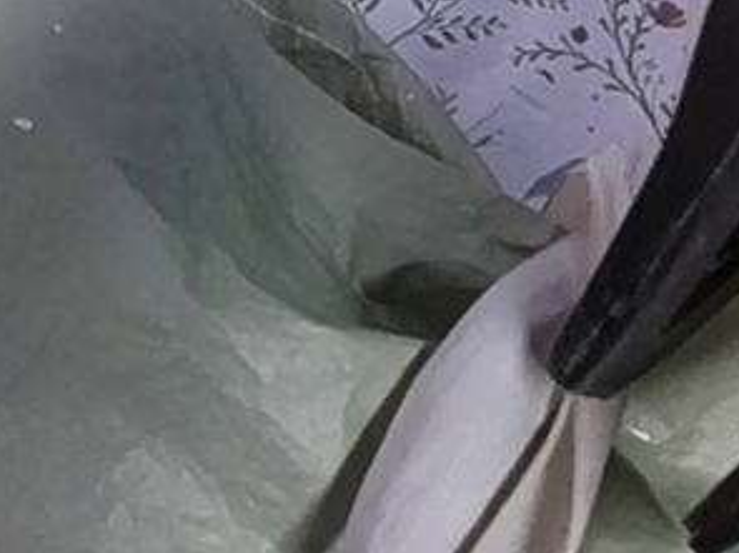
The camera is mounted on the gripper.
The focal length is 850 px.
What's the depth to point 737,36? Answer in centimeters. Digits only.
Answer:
8.6
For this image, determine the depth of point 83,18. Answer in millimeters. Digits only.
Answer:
132
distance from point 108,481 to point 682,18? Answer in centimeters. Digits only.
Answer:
21.7
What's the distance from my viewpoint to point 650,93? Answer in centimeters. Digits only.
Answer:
22.9
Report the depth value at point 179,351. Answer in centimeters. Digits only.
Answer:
10.7
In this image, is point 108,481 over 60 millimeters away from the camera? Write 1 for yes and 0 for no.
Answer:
1
